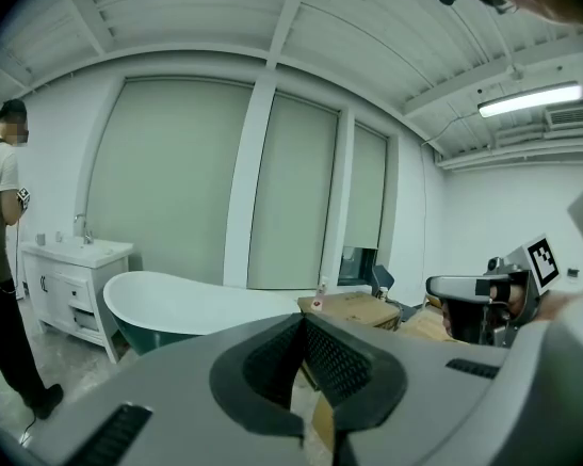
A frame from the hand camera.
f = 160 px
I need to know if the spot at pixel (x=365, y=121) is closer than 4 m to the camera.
Yes

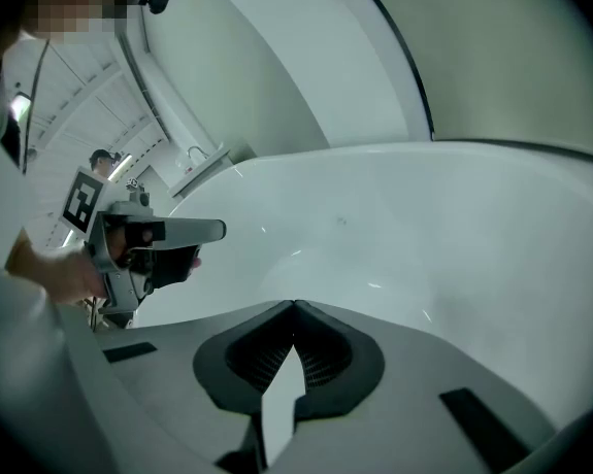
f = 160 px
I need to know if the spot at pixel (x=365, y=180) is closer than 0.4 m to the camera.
Yes

